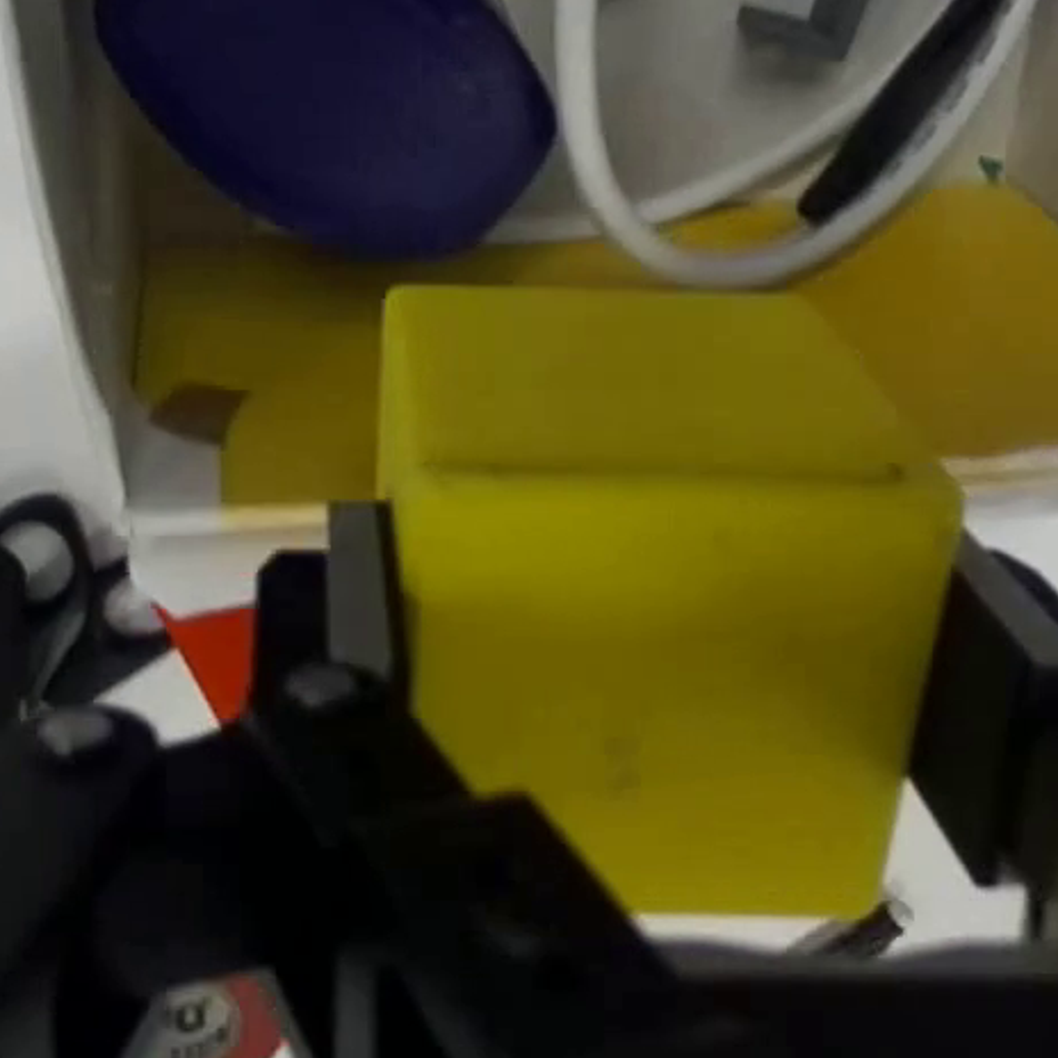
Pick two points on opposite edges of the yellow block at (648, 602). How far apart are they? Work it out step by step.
Physical size ≈ 5.0 cm
Edge pixels: (405, 596), (940, 610)
Apparent size = √((940 − 405)² + (610 − 596)²) = 535 px
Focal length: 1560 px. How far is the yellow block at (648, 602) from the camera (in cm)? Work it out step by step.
Depth = focal length × physical size ÷ apparent size = 1560 × 5.0 ÷ 535 = 14.6 cm
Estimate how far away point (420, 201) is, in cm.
23.4
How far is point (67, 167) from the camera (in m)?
0.212
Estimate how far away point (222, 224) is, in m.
0.295
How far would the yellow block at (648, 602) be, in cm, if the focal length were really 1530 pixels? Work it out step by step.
Depth = focal length × physical size ÷ apparent size = 1530 × 5.0 ÷ 535 = 14.3 cm
